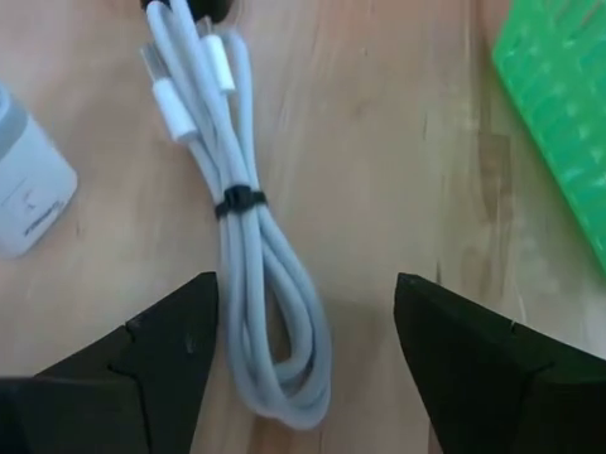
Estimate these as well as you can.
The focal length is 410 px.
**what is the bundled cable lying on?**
a wooden surface

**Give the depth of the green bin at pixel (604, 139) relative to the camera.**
4.3 inches

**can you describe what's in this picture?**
a bundled white cable with a black tie lies on a wooden surface between two black gripper fingers, with a white object on the left and a bright green perforated object on the right.

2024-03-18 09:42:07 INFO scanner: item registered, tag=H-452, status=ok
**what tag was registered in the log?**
H-452

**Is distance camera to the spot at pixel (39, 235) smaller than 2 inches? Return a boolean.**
False

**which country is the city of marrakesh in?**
morocco

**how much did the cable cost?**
i can't tell the price from the photo.

